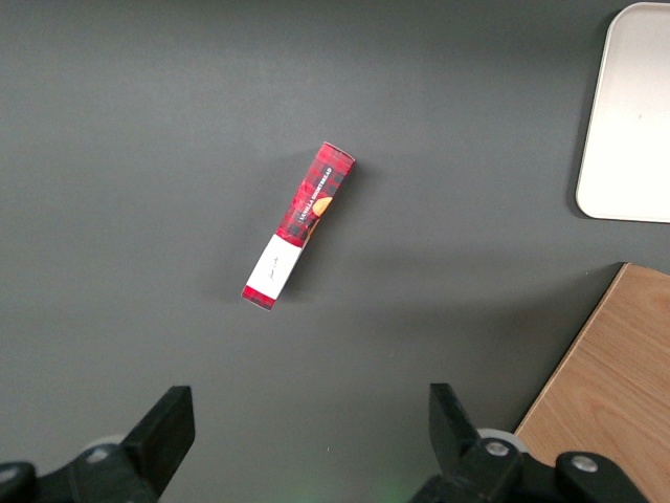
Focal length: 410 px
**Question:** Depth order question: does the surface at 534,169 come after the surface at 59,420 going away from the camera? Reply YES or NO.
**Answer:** NO.

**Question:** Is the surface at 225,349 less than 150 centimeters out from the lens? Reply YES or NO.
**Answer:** YES.

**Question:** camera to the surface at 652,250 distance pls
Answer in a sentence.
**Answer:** Relative to the camera, the surface at 652,250 sits at a depth of 56.5 centimeters.

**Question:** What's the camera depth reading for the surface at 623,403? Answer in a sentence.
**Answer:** In camera coordinates, the surface at 623,403 has a depth of 47.9 centimeters.

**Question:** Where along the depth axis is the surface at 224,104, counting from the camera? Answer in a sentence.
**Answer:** In this image, the depth of the surface at 224,104 is roughly 50.9 centimeters.

